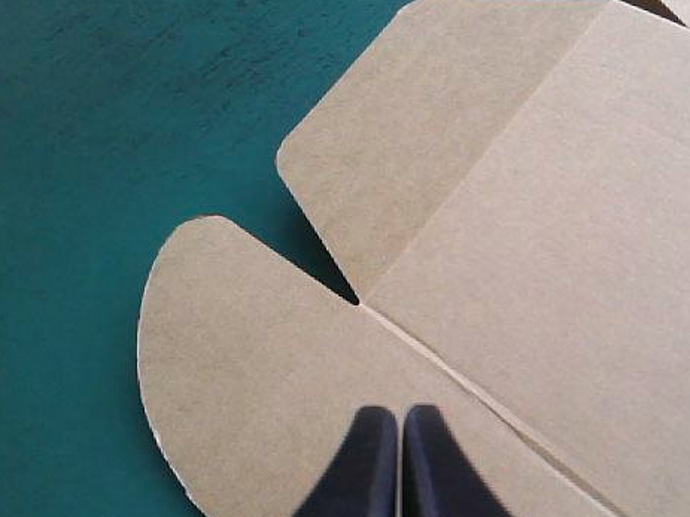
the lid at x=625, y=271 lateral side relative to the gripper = right
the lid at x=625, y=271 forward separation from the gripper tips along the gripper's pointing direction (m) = 0.17
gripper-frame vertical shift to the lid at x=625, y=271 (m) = down 0.03
